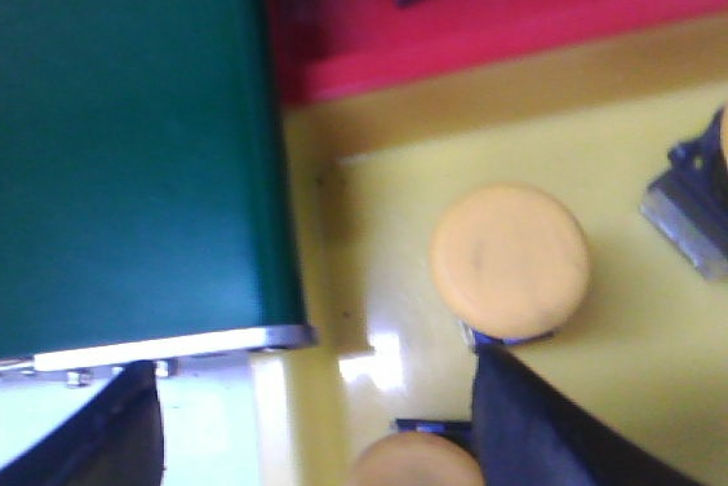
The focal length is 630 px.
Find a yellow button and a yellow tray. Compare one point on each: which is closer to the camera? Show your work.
Yellow button: pixel (509, 252), depth ≈ 15.4 cm
Yellow tray: pixel (580, 123), depth ≈ 23.1 cm
Compare the depths: 15.4 < 23.1
Answer: yellow button
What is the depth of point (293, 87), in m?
0.222
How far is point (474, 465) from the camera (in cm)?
16.6
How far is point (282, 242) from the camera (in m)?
0.179
